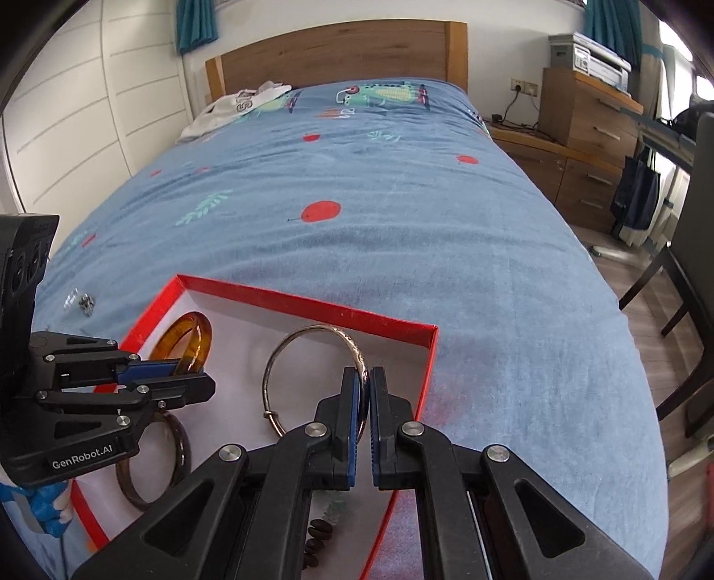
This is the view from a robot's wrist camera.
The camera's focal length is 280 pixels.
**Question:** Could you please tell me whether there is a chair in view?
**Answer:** Yes, part of a chair is visible at the right side of the photo.

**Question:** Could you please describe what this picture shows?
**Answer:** Black grippers are handling bangles over a red-rimmed box on a bed with a blue patterned cover, in a room with wooden furniture.

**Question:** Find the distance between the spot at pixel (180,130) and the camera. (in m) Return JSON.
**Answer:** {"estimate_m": 1.312}

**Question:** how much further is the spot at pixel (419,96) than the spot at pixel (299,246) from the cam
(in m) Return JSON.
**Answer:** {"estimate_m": 0.590}

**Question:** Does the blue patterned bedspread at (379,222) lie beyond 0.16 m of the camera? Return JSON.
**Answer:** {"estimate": true}

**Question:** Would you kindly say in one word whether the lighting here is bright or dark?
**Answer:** Bright

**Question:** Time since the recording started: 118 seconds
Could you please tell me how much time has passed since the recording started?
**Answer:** 118 seconds have passed since the recording started.

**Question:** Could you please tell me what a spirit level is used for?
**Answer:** A spirit level is used to check whether a surface is perfectly horizontal or vertical.

